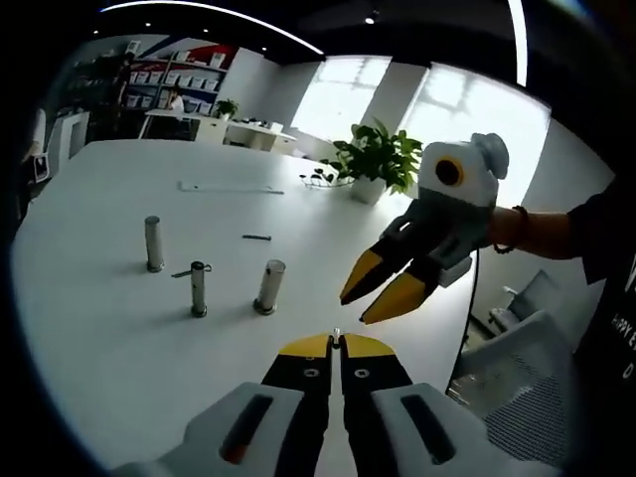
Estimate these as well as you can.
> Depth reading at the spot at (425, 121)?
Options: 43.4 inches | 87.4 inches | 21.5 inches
87.4 inches
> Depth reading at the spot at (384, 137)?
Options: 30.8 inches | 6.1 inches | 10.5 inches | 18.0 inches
30.8 inches
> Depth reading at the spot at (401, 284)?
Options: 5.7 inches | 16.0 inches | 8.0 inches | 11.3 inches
5.7 inches
